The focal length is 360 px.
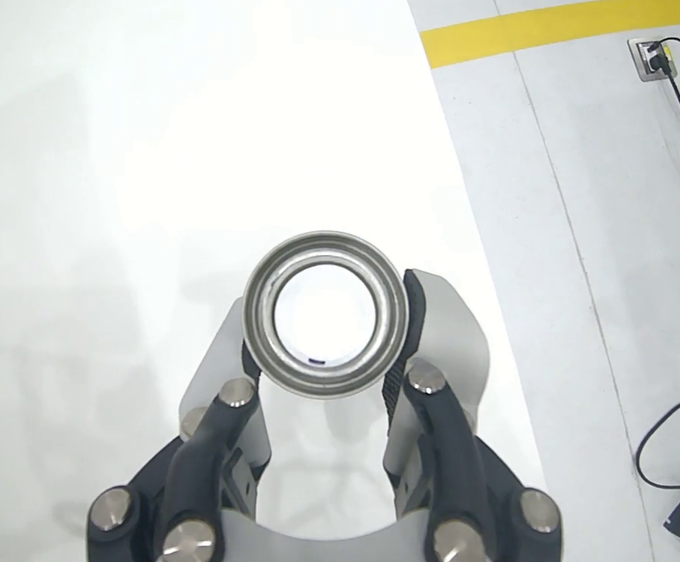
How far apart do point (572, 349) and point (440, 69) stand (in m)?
0.700

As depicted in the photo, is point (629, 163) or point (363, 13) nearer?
point (363, 13)

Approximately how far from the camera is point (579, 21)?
0.850 meters

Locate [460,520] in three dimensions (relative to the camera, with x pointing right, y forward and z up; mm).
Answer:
(20, 60, -41)

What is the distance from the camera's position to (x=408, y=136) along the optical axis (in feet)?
0.624

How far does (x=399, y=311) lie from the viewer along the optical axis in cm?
9.0

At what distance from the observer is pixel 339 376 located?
0.088 metres

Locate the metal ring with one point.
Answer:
[326, 246]

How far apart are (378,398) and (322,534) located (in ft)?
0.240

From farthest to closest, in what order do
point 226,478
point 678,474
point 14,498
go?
point 678,474
point 14,498
point 226,478

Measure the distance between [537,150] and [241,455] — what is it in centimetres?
92.9

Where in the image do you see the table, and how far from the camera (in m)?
(136, 112), 0.187 m

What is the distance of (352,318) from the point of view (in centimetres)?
8.9

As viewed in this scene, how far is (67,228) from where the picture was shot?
0.183m

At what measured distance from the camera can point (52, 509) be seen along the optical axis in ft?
0.580

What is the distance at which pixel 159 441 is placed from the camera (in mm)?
180

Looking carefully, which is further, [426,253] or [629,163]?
[629,163]

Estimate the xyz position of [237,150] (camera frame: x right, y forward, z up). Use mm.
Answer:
(-54, 187, 66)

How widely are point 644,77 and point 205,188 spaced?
3.748ft
